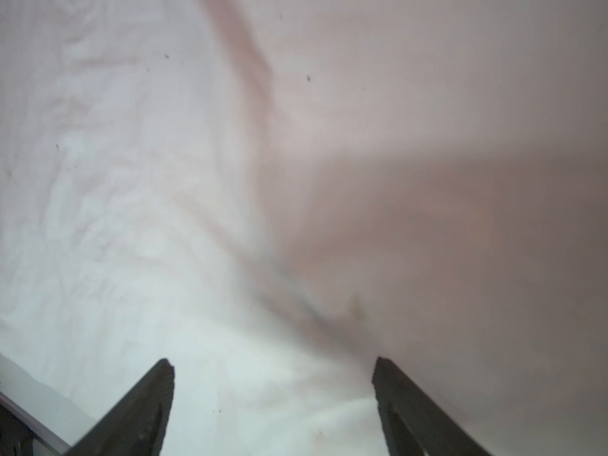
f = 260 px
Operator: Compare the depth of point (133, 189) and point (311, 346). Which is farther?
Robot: point (133, 189)
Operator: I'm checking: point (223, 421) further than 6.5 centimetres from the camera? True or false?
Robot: true
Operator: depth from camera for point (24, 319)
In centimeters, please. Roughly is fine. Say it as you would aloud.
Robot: twenty-one centimetres
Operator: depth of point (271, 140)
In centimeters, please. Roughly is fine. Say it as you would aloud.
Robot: twelve centimetres
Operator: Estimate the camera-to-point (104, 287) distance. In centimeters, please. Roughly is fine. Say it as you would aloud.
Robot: sixteen centimetres
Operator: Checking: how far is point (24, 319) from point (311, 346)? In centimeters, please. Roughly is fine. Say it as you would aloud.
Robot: twenty-eight centimetres
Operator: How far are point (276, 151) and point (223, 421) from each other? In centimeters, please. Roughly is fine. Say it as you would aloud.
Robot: fourteen centimetres
